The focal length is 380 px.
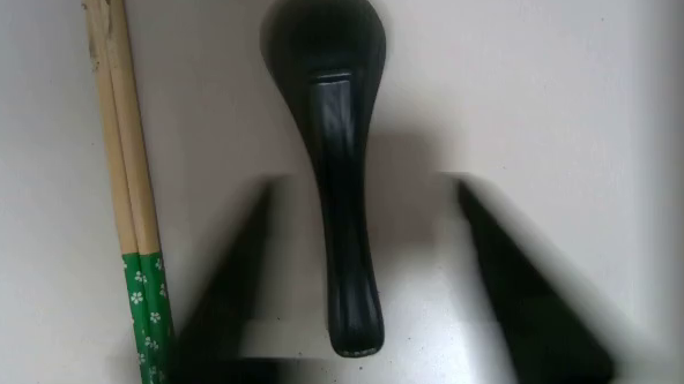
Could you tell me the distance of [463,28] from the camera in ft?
0.499

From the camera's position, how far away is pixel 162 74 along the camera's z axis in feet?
0.525

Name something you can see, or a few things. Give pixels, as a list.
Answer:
- black spoon (334, 158)

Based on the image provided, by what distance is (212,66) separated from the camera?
15.6cm

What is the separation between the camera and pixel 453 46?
0.497 ft
